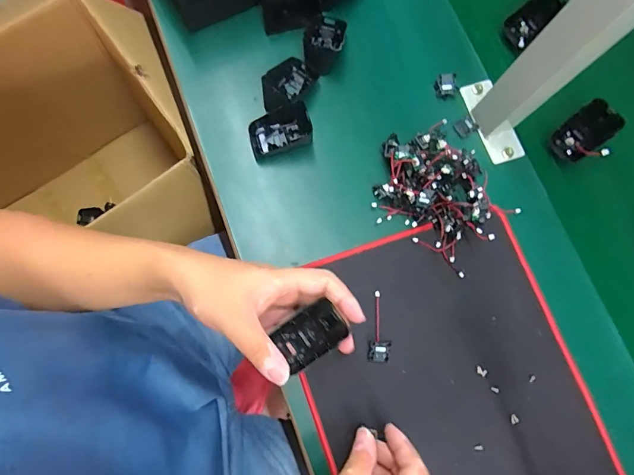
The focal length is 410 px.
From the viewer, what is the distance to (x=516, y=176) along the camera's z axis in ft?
1.57

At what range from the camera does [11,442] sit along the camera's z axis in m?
0.22

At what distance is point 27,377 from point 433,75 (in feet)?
1.61

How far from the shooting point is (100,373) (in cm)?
32.3

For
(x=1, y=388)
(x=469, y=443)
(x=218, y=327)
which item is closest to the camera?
(x=1, y=388)

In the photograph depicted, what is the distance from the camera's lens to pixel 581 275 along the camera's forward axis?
0.45 metres

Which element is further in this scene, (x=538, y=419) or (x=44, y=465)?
(x=538, y=419)

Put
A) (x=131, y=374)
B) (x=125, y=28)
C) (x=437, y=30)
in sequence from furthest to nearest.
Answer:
1. (x=125, y=28)
2. (x=437, y=30)
3. (x=131, y=374)

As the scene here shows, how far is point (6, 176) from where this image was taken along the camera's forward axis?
2.606 feet

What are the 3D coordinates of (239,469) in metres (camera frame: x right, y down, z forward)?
(-0.101, 0.298, 0.525)

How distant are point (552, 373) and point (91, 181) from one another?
0.96 metres

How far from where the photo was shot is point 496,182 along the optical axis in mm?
470

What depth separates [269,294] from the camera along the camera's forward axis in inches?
13.67

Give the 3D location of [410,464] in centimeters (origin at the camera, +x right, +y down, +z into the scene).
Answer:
(7.5, 18.3, 34.0)

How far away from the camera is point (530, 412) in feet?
1.41

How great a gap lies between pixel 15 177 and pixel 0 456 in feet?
2.59

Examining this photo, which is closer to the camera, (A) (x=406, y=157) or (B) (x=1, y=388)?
(B) (x=1, y=388)

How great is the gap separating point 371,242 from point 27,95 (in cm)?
67.3

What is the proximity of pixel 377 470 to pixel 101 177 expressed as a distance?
0.88m

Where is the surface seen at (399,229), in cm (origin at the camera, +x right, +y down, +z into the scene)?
(8.8, -0.9, 45.7)

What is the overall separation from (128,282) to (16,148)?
62.4 cm

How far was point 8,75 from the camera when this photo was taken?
25.55 inches

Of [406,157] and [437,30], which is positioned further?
[437,30]
